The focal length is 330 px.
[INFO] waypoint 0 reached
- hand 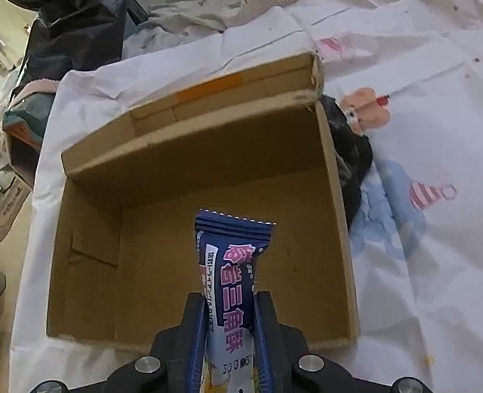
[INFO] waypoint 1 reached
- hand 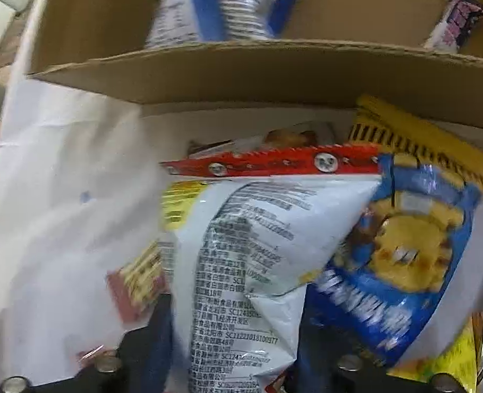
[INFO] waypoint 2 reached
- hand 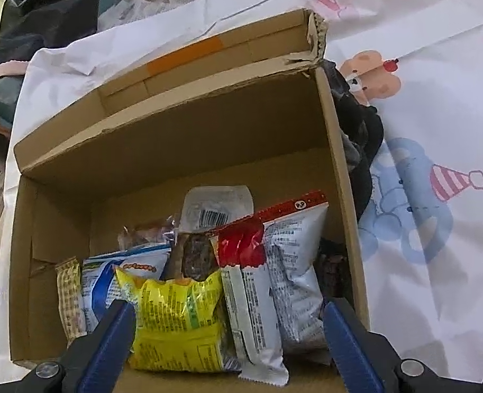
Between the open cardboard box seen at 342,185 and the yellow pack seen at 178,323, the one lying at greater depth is the yellow pack.
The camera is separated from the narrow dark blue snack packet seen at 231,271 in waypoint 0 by 0.108 m.
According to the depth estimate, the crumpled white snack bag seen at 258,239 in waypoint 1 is 0.095 m from the camera.
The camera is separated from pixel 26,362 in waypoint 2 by 0.198 m.
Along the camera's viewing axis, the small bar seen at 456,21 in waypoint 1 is 0.134 m out.
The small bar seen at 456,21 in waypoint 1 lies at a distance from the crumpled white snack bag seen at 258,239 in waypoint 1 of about 0.165 m.
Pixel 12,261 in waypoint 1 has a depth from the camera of 0.242 m.
